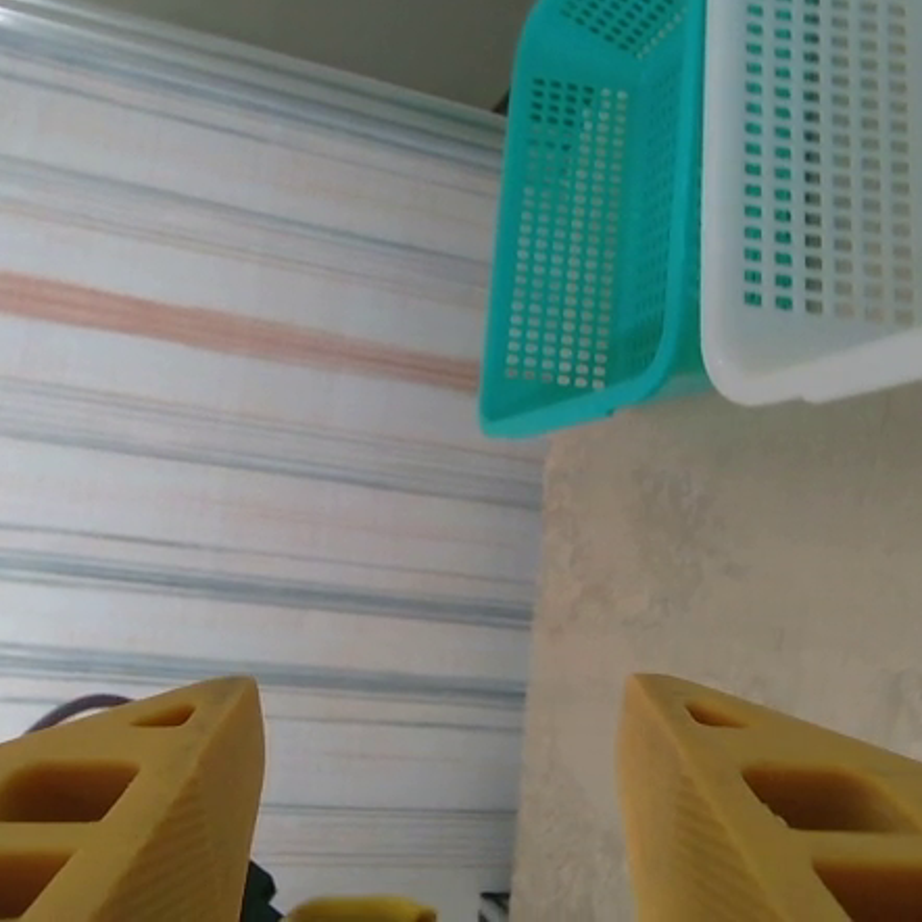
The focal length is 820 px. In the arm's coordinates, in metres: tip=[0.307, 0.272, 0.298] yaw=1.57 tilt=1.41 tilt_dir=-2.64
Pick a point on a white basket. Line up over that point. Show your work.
White basket: pixel (908, 149)
Where the gripper would land: right of the picture
Offset right in the picture ~ -0.076 m
Offset up in the picture ~ 0.290 m
Picture right, in the arm's axes = (cos(yaw), sin(yaw)) = (cos(1.57), sin(1.57)) = (0.001, 1.000)
Picture up, in the arm's axes = (-sin(yaw), cos(yaw)) = (-1.000, 0.001)
Move = offset right * picture right + offset up * picture up = -0.076 * (0.001, 1.000) + 0.290 * (-1.000, 0.001) = (-0.290, -0.076) m
New position = tip + move = (0.307, 0.272) + (-0.290, -0.076) = (0.017, 0.196) m
Length of the move = sqrt((-0.290)**2 + (-0.076)**2) = 0.300 m
Lined up to begin with (within 0.02 m)? 0.300 >= 0.02, so no
